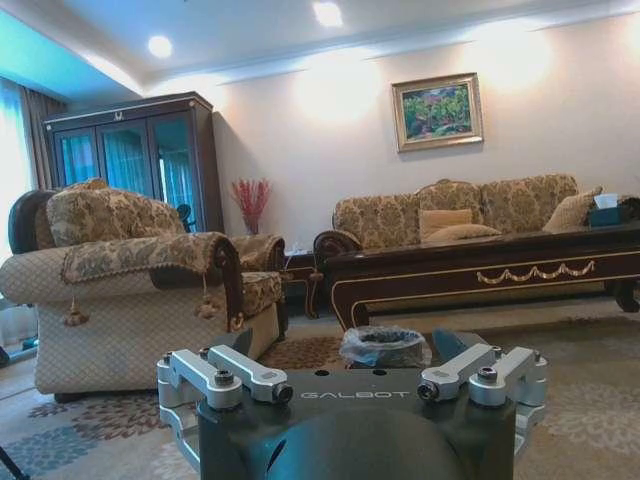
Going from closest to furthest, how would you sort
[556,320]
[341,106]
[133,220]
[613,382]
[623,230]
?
[613,382] < [623,230] < [133,220] < [556,320] < [341,106]

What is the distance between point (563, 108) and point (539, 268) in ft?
8.969

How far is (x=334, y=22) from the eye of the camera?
3538 mm

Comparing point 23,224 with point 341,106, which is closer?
point 23,224

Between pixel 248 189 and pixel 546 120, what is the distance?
111.65 inches

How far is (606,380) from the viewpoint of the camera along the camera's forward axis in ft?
4.484

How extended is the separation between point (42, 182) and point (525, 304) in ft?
14.166

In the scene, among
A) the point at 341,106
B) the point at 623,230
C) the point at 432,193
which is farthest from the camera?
the point at 341,106

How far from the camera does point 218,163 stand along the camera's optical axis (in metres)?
3.992

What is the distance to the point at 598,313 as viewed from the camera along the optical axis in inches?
90.04

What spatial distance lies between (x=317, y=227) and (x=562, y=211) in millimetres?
2069

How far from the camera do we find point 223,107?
156.83 inches

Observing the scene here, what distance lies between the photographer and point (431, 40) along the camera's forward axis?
146.34 inches

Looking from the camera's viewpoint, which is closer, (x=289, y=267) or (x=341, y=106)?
(x=289, y=267)

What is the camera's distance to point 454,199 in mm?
3443

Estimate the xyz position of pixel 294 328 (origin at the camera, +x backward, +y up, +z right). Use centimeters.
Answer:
(-280.0, -57.9, -21.6)

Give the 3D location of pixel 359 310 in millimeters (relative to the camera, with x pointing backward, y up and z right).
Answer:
(-1710, -275, 150)

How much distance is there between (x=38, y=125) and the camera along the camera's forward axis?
3.747 metres

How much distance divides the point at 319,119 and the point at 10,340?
330.2 centimetres

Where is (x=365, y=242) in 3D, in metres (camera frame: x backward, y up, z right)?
(-3.419, 0.038, 0.351)

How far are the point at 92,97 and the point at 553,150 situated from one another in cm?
453.7

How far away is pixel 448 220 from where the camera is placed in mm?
3325

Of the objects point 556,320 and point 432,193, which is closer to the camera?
point 556,320
